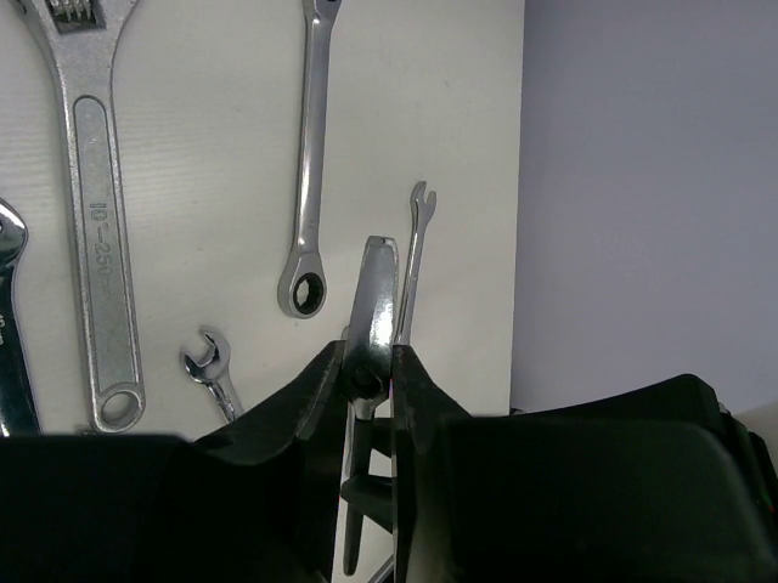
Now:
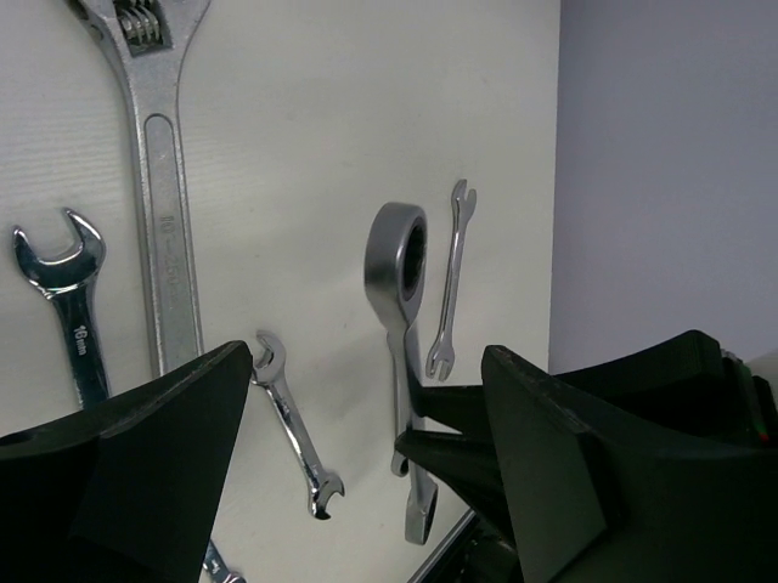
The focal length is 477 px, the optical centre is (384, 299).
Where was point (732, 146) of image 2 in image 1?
[686, 158]
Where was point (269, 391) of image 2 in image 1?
[211, 389]
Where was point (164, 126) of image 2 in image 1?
[96, 109]
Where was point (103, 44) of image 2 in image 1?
[27, 18]
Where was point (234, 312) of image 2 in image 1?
[173, 306]
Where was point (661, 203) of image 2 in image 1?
[621, 212]
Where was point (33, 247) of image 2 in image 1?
out of view
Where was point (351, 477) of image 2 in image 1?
hidden
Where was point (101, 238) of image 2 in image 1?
[22, 222]
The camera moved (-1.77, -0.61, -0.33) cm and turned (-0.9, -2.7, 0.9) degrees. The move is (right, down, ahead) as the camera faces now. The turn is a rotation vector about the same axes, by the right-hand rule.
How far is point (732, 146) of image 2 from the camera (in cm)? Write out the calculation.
Match in image 1: (686, 158)
Lens distortion: small
Corrected for the turn = (686, 158) rotated by (0.9, 2.7, -0.9) degrees = (718, 140)
Shift in x = 718 - 732 = -14 px
Pixels from centre = 718 - 384 = 334 px
Depth = (focal length * move right - pixels from centre * move ahead) / shift = (477 * (-1.77) - 334 * (-0.33)) / (-14) = (-844.29 - (-110.22)) / (-14) = -734.07 / (-14) = 52.4 cm
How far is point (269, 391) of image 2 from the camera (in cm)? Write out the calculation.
Match in image 1: (211, 389)
Lens distortion: small
Corrected for the turn = (211, 389) rotated by (0.9, 2.7, -0.9) degrees = (238, 382)
Shift in x = 238 - 269 = -31 px
Pixels from centre = 238 - 384 = -146 px
Depth = (focal length * move right - pixels from centre * move ahead) / shift = (477 * (-1.77) - (-146) * (-0.33)) / (-31) = (-844.29 - 48.18) / (-31) = -892.47 / (-31) = 28.8 cm
